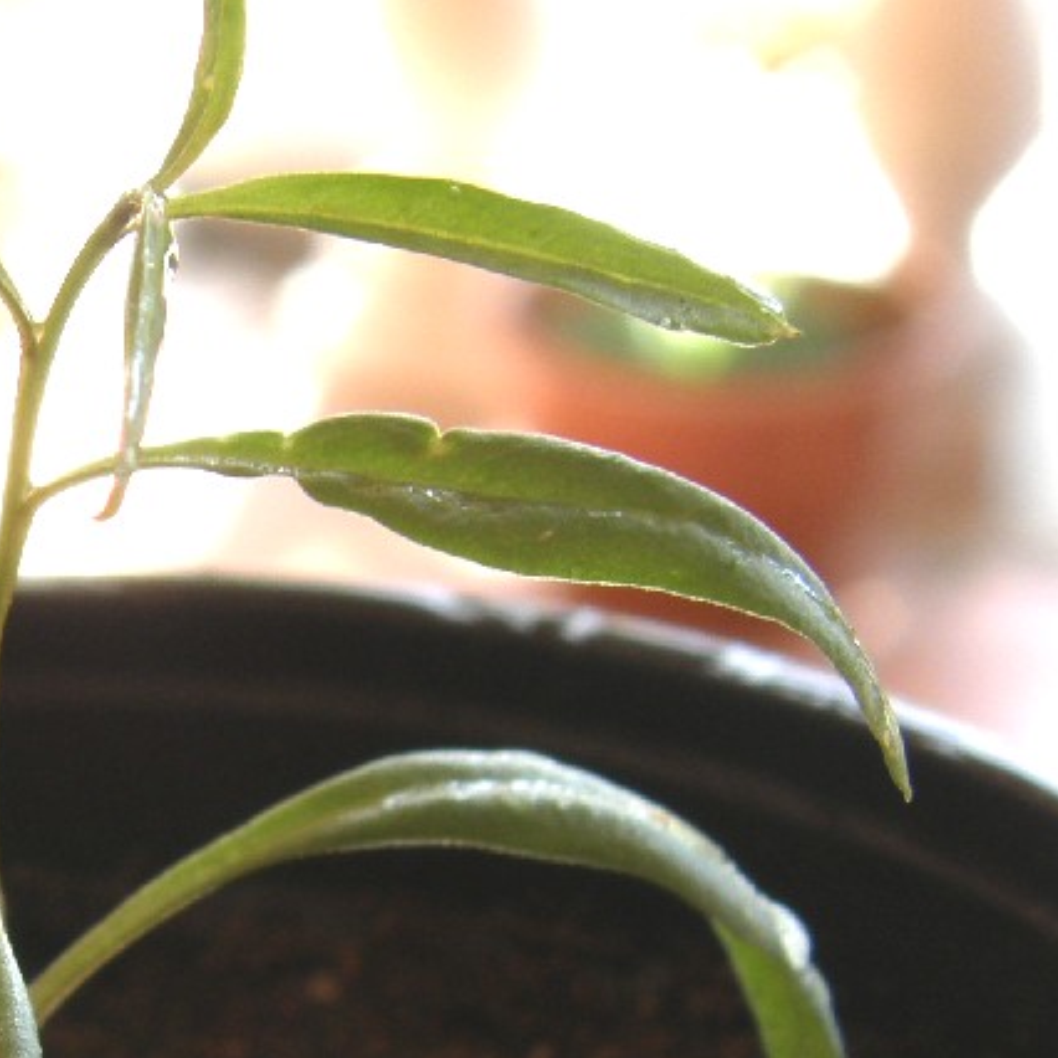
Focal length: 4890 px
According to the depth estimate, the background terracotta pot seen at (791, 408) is 1.40 m from the camera.
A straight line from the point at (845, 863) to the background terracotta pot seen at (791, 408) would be 0.54 m long.
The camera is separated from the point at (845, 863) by 0.88 m.
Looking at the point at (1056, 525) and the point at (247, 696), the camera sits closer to the point at (247, 696).
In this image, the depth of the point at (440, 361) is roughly 1.61 m.
